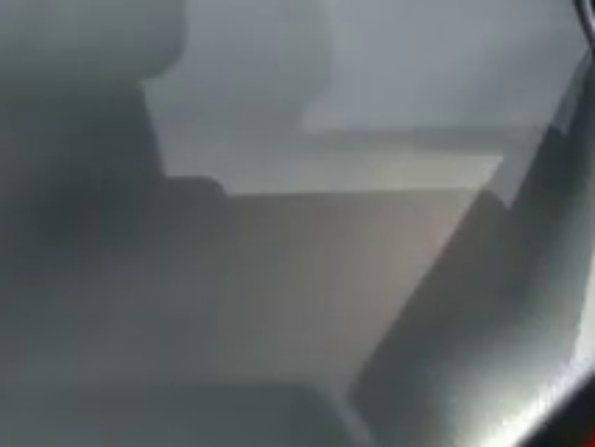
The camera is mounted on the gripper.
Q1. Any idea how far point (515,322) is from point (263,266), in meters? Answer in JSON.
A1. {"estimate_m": 0.038}

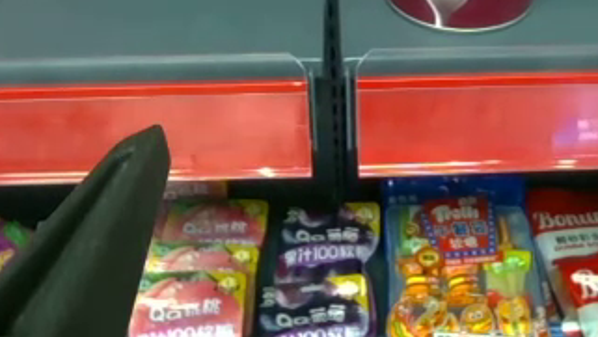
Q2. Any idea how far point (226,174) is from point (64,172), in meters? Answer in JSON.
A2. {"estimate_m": 0.064}

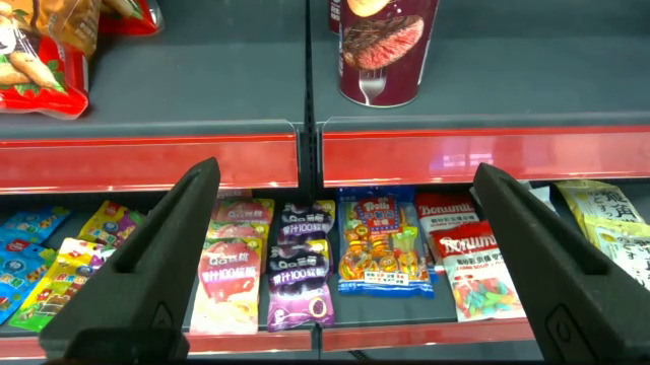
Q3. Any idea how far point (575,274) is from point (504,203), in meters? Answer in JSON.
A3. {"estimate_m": 0.032}

